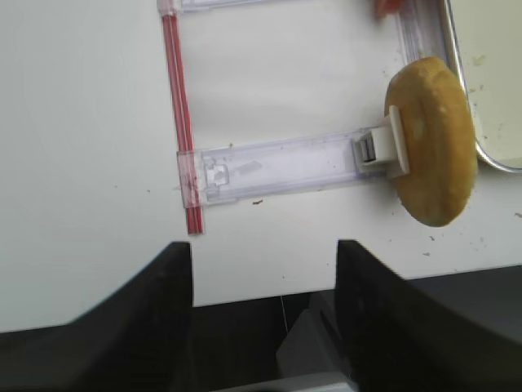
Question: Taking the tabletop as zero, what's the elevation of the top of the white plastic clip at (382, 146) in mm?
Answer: 53

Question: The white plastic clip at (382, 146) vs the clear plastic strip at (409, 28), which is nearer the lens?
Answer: white plastic clip

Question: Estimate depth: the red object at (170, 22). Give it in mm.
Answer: 284

